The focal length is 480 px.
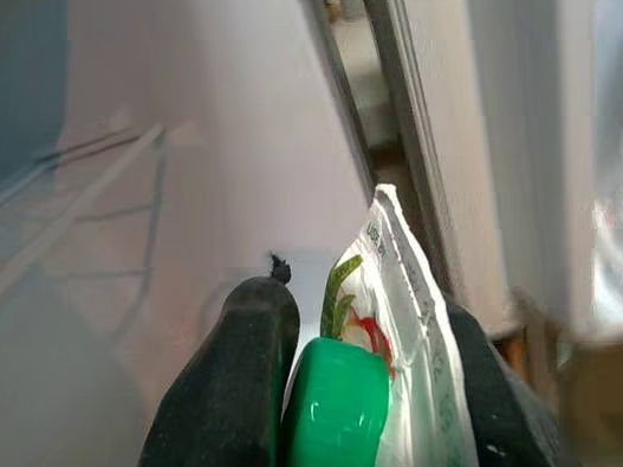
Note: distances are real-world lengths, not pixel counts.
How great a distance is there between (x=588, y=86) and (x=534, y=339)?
0.169 metres

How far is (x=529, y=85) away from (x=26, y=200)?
278 millimetres

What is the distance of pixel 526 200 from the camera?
217mm

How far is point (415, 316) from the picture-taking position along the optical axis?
0.261 feet

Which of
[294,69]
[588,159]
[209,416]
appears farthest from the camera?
[294,69]

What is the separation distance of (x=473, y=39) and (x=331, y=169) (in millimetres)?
105

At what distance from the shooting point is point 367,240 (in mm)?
104

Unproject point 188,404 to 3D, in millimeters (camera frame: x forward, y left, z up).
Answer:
(61, 16, -22)

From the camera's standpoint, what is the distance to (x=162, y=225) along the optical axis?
0.316 metres

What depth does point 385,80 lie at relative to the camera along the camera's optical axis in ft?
0.767

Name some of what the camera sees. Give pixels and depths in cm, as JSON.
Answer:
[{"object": "carton", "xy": [396, 390], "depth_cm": 7.9}]

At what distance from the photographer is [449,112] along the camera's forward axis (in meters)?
0.216

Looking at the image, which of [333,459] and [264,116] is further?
[264,116]

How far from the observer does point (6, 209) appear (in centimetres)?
28.2

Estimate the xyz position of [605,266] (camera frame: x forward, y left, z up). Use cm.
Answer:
(20.7, -12.5, -1.4)

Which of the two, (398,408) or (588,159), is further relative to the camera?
(588,159)

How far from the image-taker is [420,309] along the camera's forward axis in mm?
79

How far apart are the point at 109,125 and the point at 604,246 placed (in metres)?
0.258
